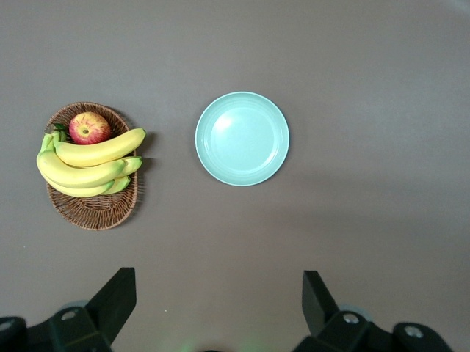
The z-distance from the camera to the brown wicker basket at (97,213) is 65 centimetres.
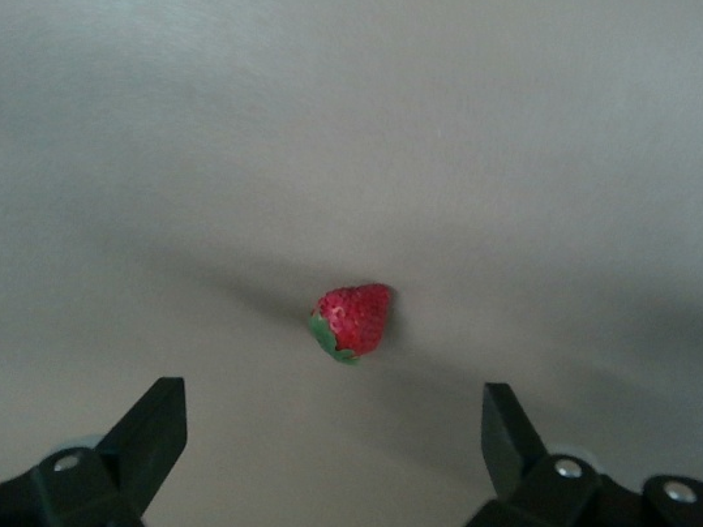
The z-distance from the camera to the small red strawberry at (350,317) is 21 centimetres.
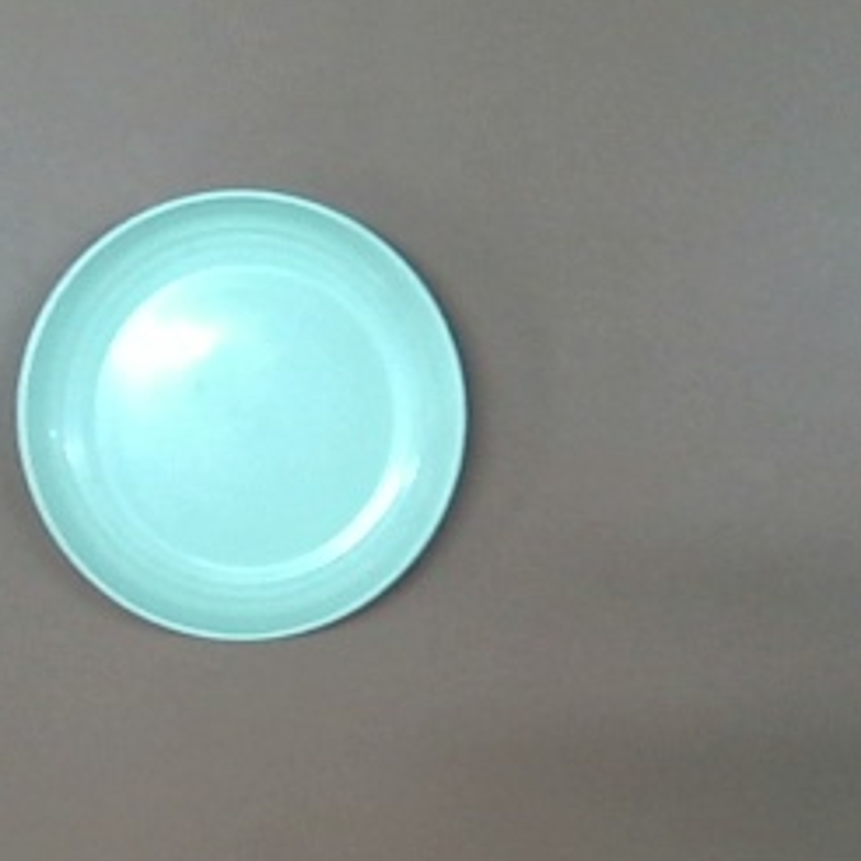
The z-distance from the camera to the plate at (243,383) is 62 centimetres.
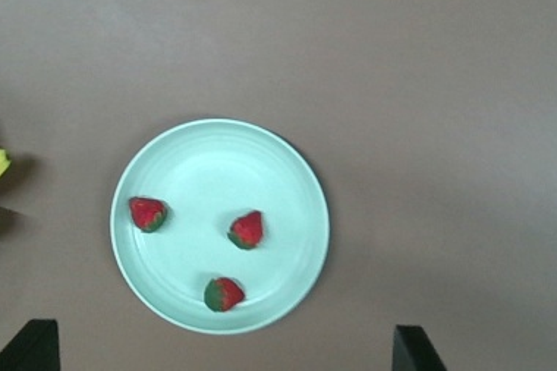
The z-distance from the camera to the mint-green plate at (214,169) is 54 centimetres.
